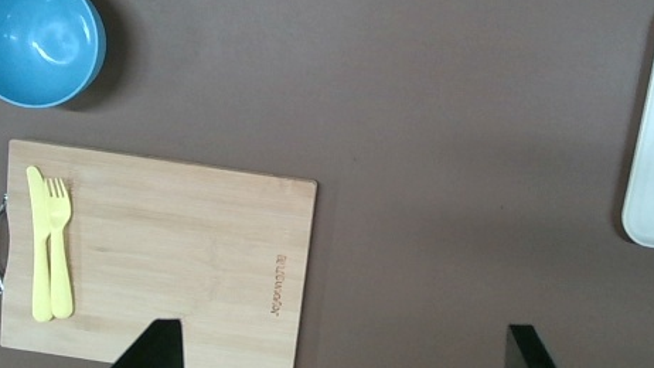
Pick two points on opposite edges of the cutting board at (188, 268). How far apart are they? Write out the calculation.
True size ≈ 32.4 cm
Opposite edges: (10, 243), (303, 285)
Size in pixels = sqrt((303 - 10)^2 + (285 - 243)^2) = 296 px
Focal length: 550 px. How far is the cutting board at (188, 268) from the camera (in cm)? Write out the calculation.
Distance from the camera = focal length * true size / size in pixels = 550 * 32.4 / 296 = 60.2 cm
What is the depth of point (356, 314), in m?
0.613
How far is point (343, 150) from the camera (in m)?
0.589
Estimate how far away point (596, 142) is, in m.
0.587
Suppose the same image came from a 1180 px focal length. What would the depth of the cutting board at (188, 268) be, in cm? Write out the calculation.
Distance from the camera = focal length * true size / size in pixels = 1180 * 32.4 / 296 = 129.2 cm
